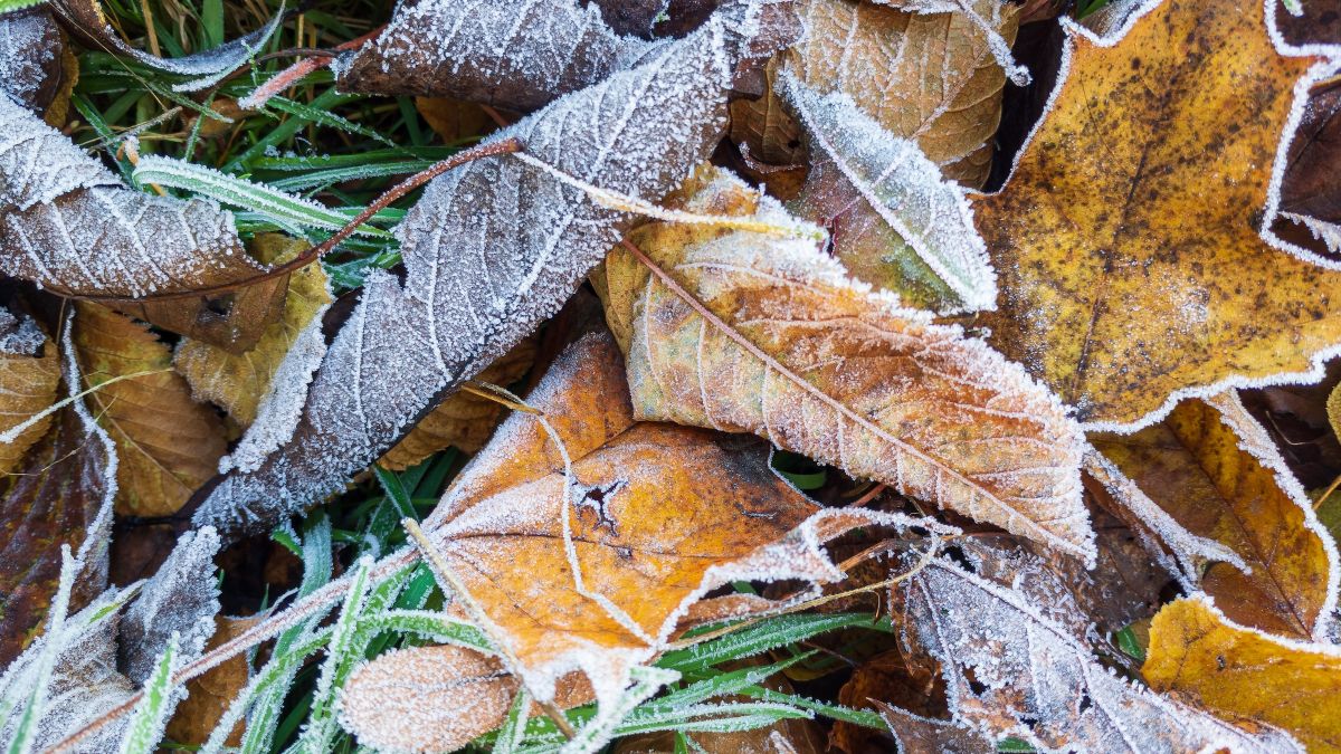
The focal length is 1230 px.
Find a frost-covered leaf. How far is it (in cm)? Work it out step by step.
Location: (838, 371)
Edges: (612, 254), (1092, 532)
Size in the image = √((1092 - 612)² + (532 - 254)²) = 555 px
Real size ≈ 8.9 cm
Depth = focal length × real size / size in the image = 1230 × 8.9 / 555 = 19.7 cm
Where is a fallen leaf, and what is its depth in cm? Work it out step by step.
Location: (481, 273)
Edges: (219, 526), (742, 11)
Size in the image = √((742 - 219)² + (526 - 11)²) = 734 px
Real size ≈ 12.2 cm
Depth = focal length × real size / size in the image = 1230 × 12.2 / 734 = 20.4 cm
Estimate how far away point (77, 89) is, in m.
0.237
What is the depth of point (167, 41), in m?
0.243
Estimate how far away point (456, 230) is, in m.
0.206
